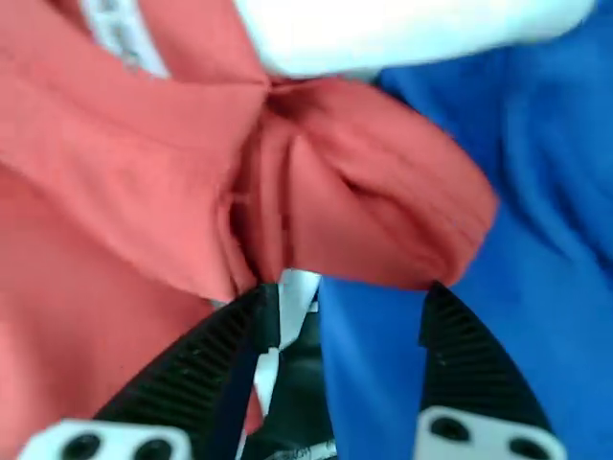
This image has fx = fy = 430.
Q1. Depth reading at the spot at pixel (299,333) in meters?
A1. 0.163 m

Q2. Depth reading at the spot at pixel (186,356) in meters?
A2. 0.096 m

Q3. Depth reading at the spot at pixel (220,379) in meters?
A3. 0.091 m

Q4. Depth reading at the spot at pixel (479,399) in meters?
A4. 0.081 m

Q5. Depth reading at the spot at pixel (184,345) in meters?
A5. 0.099 m

